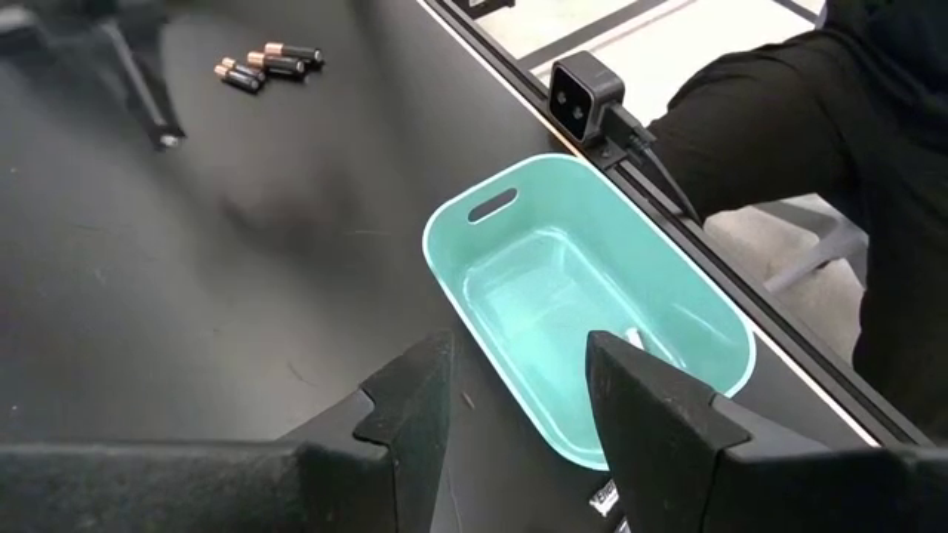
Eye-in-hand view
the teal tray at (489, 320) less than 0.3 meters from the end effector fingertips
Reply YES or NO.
YES
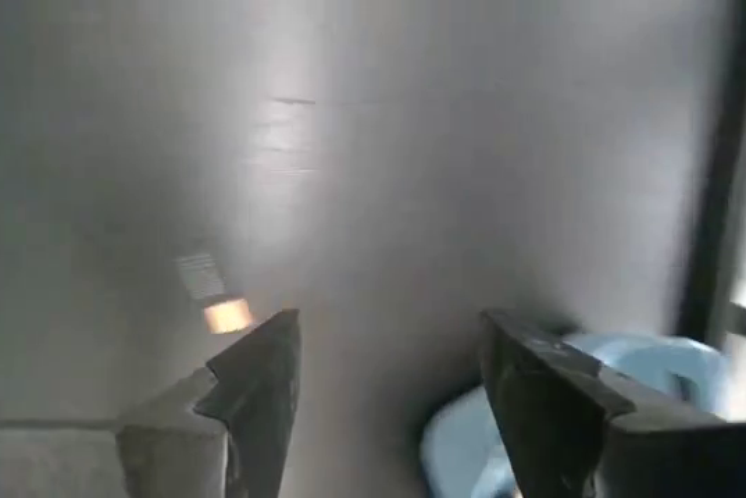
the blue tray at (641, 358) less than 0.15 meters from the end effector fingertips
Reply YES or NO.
NO
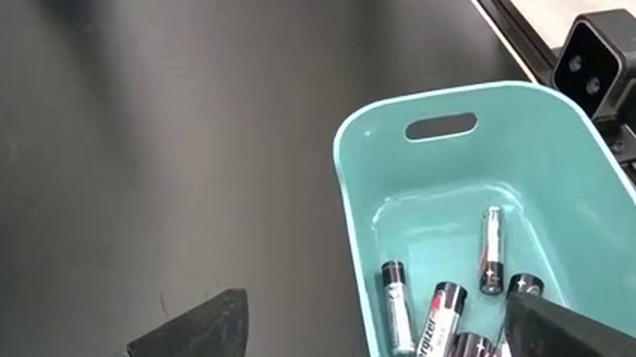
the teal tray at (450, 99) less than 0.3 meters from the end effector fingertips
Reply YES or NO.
YES
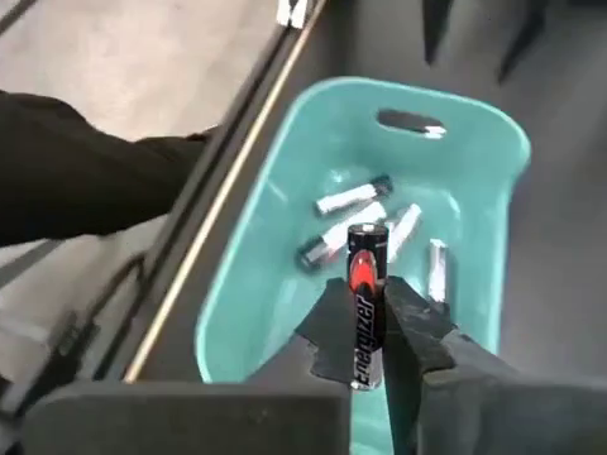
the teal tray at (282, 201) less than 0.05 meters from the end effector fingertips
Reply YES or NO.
NO
